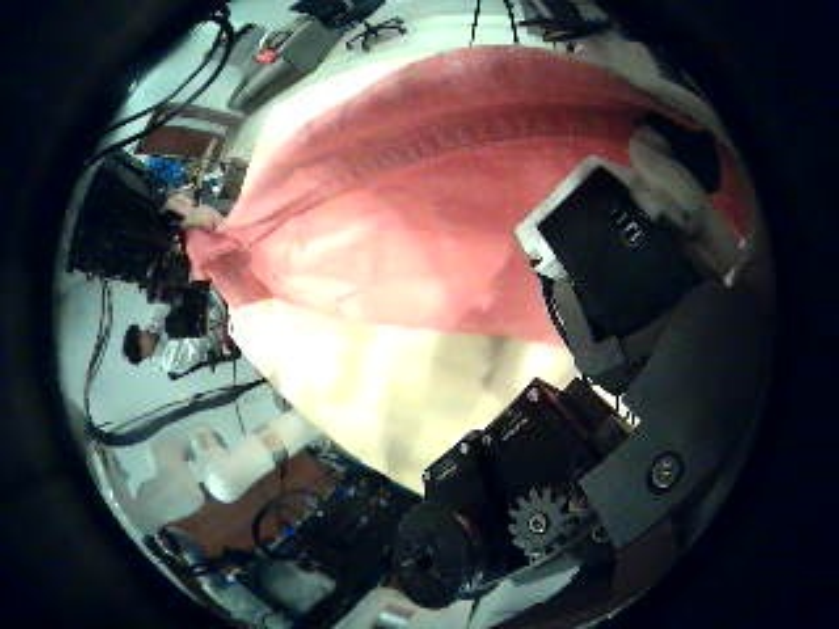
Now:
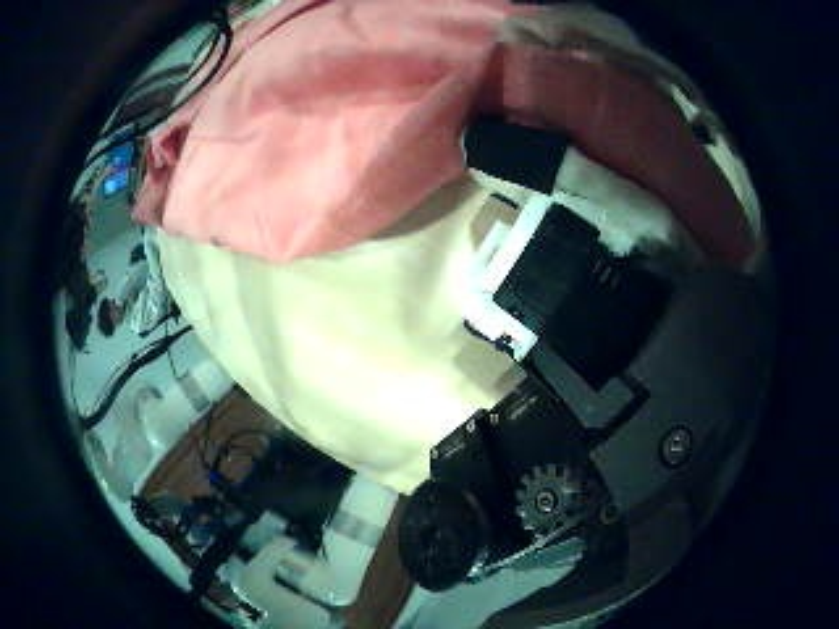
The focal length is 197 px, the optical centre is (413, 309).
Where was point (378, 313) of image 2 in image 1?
[559, 353]
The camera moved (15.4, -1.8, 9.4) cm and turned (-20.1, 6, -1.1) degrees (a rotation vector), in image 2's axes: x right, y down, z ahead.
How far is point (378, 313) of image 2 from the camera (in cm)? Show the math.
Match in image 1: (559, 353)
Lens distortion: too large to triangulate
Depth by eye ≈ 10.3 cm
